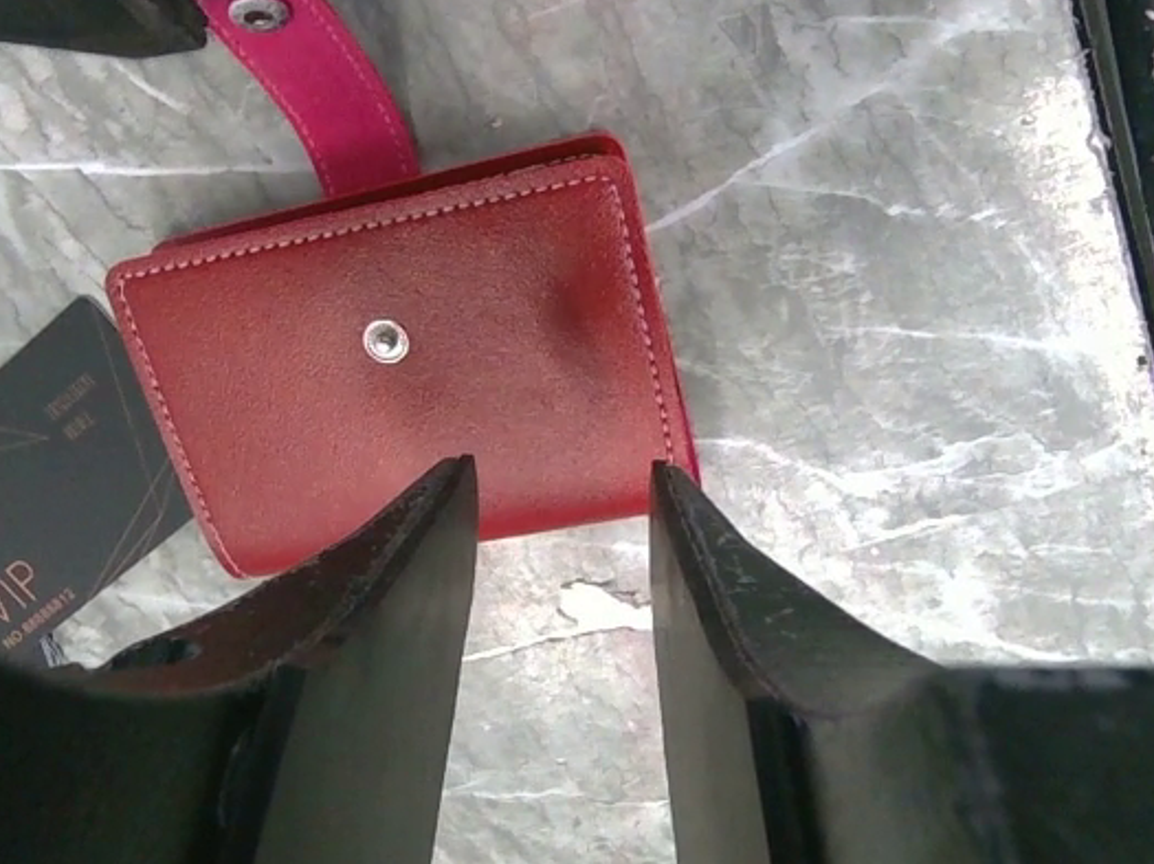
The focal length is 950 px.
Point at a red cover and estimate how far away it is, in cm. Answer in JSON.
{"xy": [489, 256], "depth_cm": 17.6}
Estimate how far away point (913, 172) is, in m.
0.18
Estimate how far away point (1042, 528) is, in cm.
20.1
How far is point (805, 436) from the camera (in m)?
0.20
